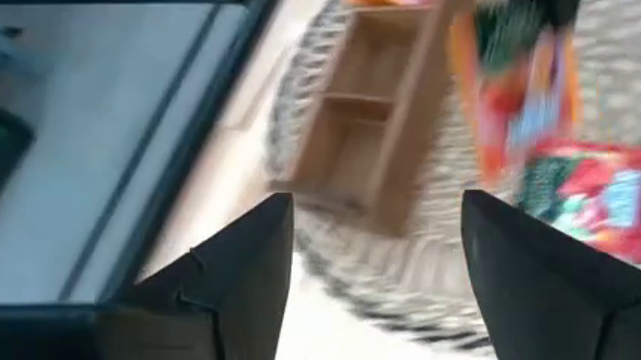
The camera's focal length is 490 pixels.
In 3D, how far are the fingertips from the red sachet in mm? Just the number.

220

